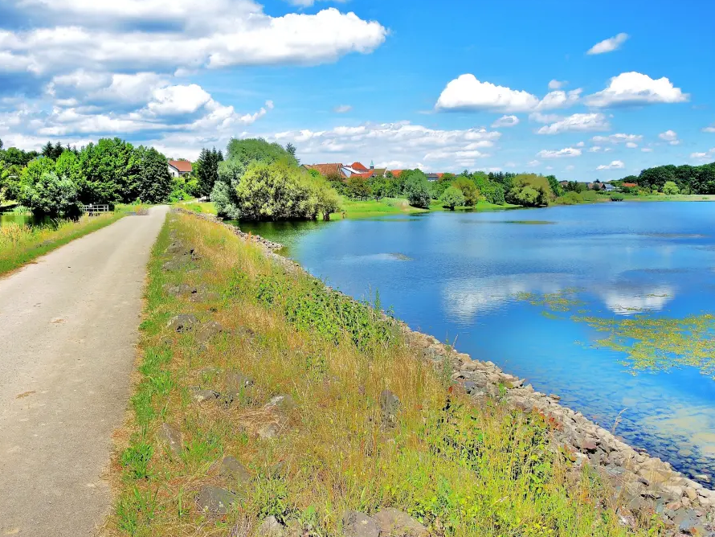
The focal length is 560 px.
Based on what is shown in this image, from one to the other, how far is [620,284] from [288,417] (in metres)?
24.3

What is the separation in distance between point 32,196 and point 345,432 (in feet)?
239

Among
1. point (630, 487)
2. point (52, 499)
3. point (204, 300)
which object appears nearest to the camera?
point (52, 499)

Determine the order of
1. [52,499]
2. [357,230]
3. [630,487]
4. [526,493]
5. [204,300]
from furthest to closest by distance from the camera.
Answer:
[357,230], [204,300], [630,487], [526,493], [52,499]

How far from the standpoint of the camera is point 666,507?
7.60m

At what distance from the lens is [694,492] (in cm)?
829

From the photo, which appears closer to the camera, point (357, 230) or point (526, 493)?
point (526, 493)

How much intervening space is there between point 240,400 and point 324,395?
1.30 meters

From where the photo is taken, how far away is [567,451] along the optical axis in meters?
8.31

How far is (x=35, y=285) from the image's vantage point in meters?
15.9

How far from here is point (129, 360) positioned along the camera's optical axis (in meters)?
9.63

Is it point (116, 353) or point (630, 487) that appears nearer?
point (630, 487)

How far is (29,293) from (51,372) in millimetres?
6997

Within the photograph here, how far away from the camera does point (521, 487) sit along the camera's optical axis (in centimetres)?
632

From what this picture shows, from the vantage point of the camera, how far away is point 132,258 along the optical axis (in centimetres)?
2259

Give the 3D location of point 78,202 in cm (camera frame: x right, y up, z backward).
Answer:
(-3692, 876, -7361)

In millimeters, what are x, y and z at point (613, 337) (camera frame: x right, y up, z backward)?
(8147, -2190, -18237)

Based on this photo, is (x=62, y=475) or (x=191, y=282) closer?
(x=62, y=475)

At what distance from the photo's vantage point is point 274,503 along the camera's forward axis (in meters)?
5.48

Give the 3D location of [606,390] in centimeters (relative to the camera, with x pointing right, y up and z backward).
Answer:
(598, -292, -1372)

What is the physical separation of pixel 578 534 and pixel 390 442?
2236mm

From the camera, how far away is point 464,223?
77.8 meters

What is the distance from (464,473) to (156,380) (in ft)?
15.3
